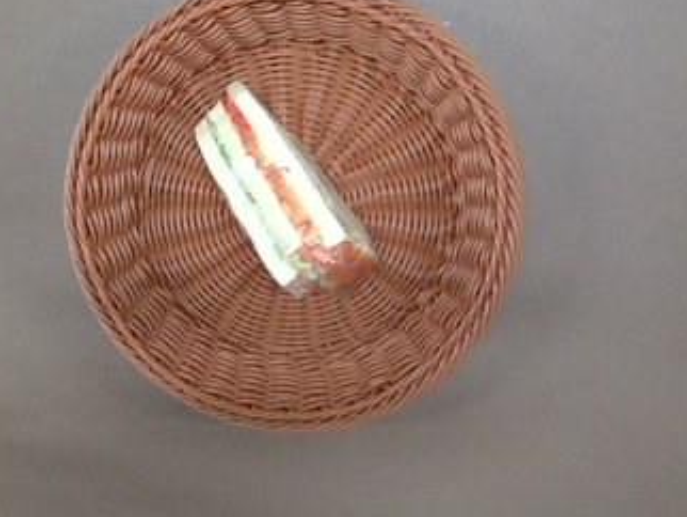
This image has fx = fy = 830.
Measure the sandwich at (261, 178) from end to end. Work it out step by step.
True size ≈ 13.9 cm
Edges: (209, 112), (343, 284)
Size in pixels = √((343 − 209)² + (284 − 112)²) = 218 px
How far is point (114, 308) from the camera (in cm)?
55.0
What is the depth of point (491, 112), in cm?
50.9
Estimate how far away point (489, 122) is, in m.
0.511
